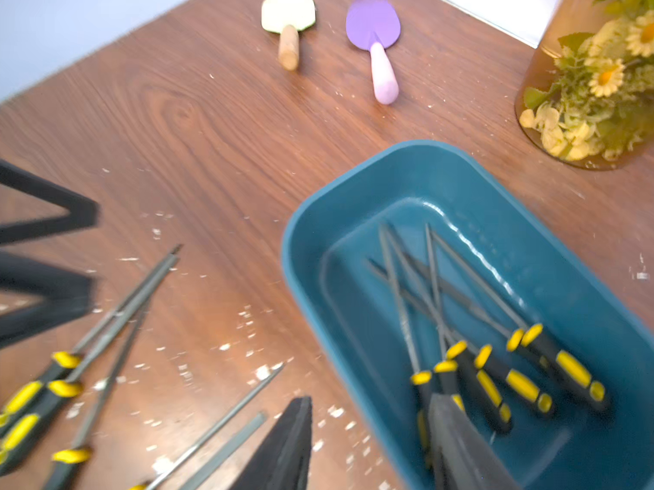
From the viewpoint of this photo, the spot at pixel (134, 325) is 27.3 centimetres away.
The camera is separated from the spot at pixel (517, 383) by 19.6 centimetres.
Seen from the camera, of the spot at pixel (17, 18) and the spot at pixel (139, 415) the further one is the spot at pixel (17, 18).
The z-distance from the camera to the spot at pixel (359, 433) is 21.3 centimetres.
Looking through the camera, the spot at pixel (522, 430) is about 19.3 centimetres away.
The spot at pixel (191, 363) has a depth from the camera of 25.2 centimetres.
